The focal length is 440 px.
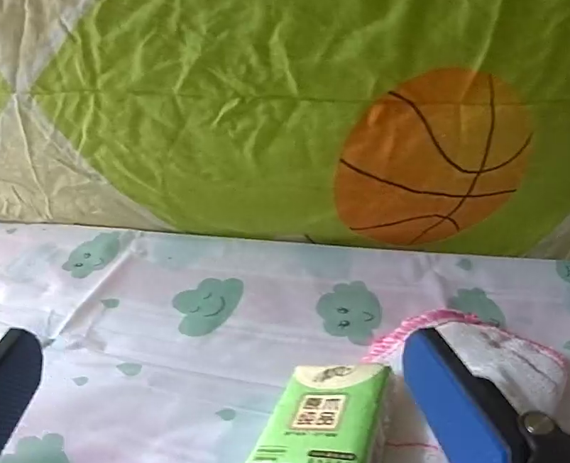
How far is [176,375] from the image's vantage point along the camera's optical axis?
22.9 centimetres

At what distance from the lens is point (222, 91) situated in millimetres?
272

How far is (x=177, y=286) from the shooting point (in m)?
0.31

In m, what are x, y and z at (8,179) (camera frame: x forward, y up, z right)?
(0.342, 0.046, -0.255)

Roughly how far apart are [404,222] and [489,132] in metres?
0.10

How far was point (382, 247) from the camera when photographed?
348 mm

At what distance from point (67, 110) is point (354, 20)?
0.22 metres

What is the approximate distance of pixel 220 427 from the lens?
0.20 meters

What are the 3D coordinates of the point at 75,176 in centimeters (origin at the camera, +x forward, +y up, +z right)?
(32.4, 4.5, -17.1)

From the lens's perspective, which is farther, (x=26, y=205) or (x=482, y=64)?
(x=26, y=205)

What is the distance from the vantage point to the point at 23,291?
28.5 centimetres

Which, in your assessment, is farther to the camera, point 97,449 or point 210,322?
point 210,322

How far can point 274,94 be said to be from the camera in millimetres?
270

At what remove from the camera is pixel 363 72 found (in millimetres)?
255

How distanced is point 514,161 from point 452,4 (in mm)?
122

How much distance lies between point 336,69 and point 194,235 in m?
0.18

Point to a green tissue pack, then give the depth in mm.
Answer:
(319,433), 163 mm

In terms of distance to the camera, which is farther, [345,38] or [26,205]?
[26,205]
